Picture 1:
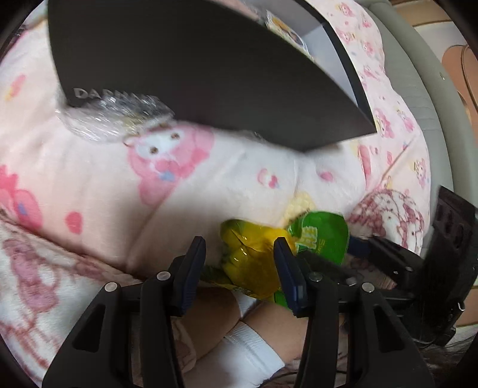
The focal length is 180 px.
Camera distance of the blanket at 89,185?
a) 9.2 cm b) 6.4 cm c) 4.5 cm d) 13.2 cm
a
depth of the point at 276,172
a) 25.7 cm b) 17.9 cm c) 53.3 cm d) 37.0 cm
b
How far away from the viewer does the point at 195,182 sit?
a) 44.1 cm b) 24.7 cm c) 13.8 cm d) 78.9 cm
c
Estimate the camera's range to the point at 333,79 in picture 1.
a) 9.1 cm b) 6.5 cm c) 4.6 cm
a
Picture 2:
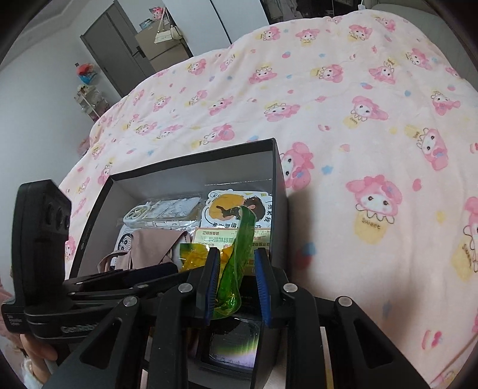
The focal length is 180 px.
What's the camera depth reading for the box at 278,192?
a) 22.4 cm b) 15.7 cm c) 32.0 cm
b
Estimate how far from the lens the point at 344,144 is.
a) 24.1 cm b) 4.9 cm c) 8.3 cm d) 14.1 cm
a
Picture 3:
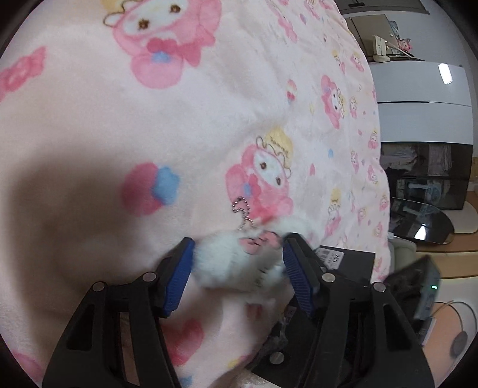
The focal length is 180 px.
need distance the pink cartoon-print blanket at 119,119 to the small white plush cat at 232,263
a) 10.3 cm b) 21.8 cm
a
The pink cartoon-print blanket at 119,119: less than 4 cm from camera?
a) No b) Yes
a
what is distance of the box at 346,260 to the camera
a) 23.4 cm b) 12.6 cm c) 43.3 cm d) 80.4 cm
a
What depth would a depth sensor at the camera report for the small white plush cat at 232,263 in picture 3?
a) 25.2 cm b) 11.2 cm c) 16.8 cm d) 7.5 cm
b
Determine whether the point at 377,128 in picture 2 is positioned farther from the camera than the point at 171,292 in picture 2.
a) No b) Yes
b
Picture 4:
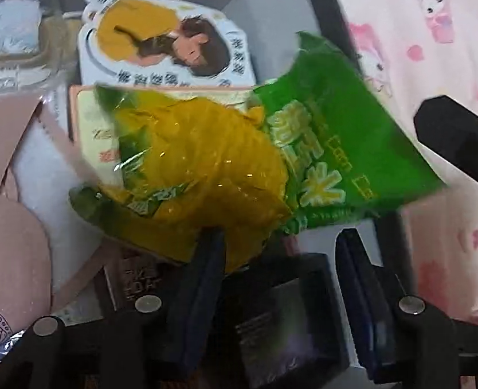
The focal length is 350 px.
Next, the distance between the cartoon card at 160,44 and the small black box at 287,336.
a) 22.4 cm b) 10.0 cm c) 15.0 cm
c
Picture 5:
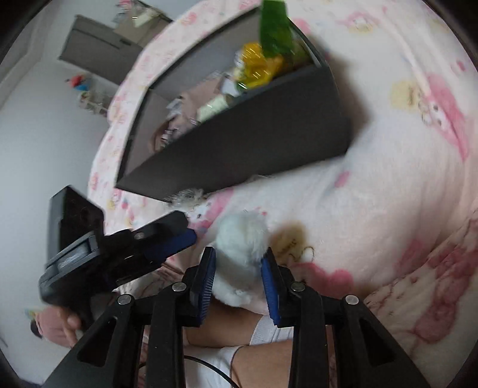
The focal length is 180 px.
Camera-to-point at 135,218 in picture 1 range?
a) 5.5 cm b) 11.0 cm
b
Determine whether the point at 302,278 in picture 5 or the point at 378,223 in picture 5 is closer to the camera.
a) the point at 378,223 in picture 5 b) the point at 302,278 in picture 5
a
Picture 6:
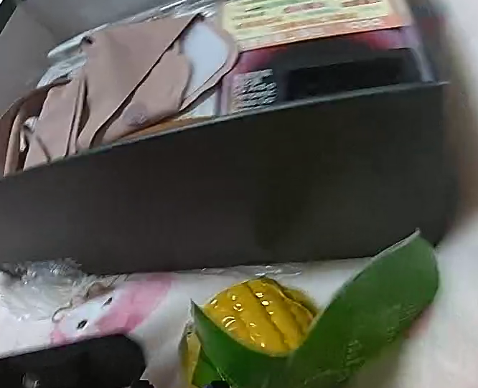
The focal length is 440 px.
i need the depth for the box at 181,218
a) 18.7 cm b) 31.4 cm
a
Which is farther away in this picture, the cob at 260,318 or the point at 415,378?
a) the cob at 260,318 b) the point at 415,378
a
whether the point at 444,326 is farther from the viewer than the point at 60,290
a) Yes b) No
b
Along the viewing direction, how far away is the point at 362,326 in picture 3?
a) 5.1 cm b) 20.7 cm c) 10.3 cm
a
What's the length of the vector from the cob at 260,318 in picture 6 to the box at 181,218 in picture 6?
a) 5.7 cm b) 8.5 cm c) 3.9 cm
a
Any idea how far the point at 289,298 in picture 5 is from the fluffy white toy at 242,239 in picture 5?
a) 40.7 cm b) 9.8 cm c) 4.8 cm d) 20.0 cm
c
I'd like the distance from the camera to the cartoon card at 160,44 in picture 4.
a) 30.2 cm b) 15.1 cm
b
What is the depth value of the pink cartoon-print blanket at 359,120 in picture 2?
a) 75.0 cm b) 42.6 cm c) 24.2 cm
c
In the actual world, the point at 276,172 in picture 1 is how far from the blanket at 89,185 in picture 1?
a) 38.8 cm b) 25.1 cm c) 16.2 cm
c
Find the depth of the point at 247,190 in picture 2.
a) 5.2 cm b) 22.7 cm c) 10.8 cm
b
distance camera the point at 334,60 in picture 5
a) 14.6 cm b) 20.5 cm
a
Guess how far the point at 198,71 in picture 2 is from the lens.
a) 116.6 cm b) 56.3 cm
b
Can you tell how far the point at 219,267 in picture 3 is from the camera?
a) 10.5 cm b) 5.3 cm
a
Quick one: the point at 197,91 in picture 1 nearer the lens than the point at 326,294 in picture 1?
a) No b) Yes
a
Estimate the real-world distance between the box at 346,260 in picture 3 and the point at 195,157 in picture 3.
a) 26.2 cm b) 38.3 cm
a
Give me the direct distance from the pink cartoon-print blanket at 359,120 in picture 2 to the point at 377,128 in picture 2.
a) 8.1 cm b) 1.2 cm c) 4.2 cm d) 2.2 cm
c
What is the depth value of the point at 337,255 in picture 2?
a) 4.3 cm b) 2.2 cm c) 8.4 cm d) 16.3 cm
d
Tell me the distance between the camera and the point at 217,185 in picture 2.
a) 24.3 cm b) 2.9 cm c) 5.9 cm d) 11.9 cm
a
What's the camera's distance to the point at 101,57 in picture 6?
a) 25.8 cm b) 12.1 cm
a
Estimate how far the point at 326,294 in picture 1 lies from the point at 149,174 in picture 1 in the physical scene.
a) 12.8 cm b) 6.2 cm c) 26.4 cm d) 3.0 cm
a
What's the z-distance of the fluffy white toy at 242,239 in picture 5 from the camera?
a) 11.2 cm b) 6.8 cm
a
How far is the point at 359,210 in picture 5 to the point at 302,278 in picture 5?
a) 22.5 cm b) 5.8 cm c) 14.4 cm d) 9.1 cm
b
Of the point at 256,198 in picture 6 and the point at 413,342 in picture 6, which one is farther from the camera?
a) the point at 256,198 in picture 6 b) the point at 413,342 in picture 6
a
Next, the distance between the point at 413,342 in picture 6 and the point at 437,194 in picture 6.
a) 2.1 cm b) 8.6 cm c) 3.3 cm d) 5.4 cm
d
